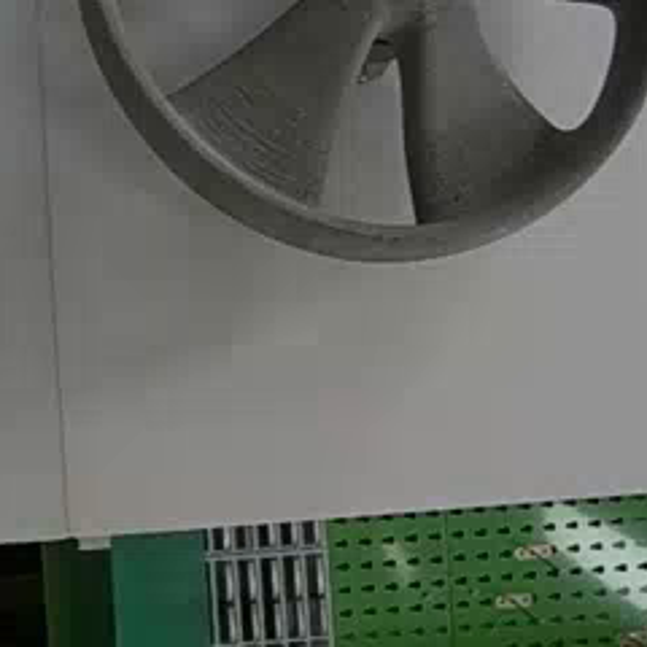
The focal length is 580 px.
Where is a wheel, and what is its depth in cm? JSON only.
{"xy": [241, 130], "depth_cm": 27.0}
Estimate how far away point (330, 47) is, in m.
0.262
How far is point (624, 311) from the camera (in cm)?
36.7
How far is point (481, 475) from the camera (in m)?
0.363
